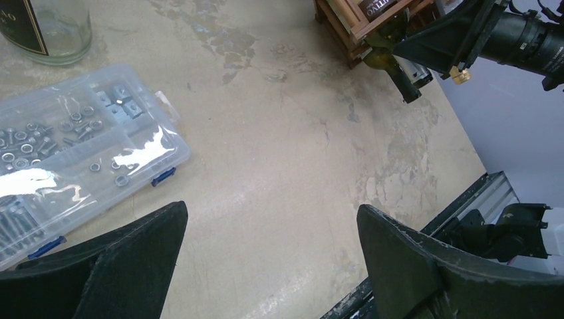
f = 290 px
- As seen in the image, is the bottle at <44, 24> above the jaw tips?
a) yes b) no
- a
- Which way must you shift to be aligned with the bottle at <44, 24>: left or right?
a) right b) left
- b
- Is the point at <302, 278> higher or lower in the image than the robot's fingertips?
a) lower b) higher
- a
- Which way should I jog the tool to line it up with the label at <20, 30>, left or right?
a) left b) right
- a
